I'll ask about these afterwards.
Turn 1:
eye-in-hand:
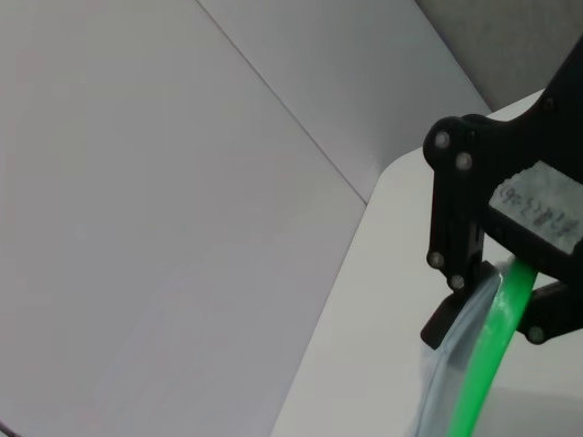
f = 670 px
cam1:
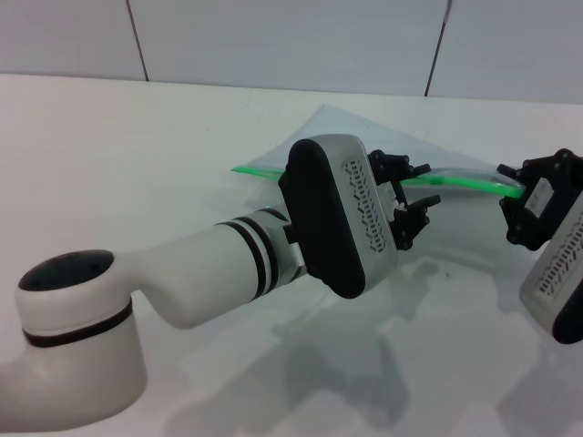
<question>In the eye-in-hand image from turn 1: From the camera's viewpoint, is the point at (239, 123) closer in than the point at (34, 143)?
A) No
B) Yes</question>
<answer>A) No</answer>
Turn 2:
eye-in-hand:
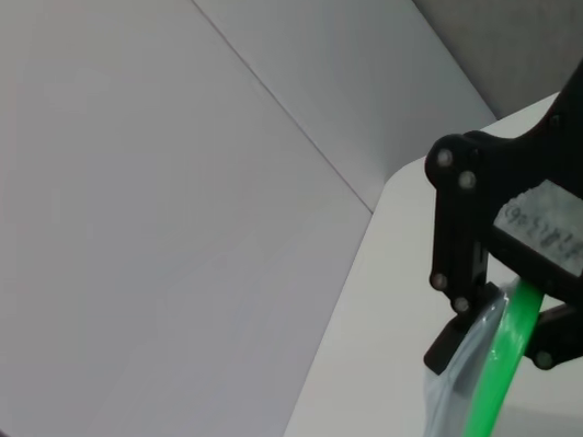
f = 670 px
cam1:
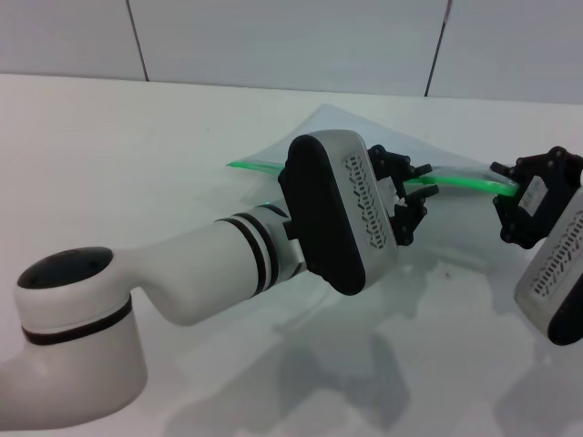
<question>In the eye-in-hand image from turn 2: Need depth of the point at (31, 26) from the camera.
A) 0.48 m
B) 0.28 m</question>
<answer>A) 0.48 m</answer>
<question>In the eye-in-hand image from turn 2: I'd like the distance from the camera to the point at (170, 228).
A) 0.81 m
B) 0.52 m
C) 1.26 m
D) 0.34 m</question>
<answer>B) 0.52 m</answer>
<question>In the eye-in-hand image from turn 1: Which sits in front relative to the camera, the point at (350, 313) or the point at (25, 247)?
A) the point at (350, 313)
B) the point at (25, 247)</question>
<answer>B) the point at (25, 247)</answer>
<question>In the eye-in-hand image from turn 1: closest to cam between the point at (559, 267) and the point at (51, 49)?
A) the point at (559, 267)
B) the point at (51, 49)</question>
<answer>A) the point at (559, 267)</answer>
